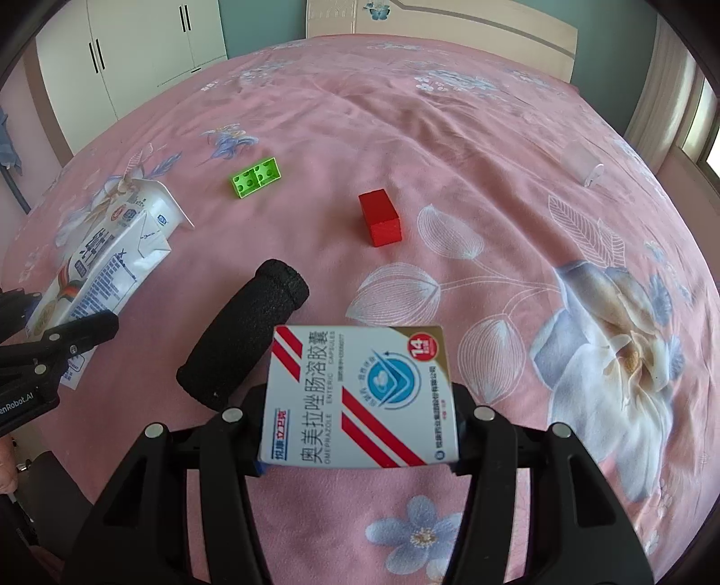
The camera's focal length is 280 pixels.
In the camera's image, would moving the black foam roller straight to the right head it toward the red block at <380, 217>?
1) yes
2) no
1

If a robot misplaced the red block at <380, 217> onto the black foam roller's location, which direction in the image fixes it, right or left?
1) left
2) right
2

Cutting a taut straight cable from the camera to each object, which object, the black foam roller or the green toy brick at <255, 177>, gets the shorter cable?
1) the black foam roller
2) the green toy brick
1

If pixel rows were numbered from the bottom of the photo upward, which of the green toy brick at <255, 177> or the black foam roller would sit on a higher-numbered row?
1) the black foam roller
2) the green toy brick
2

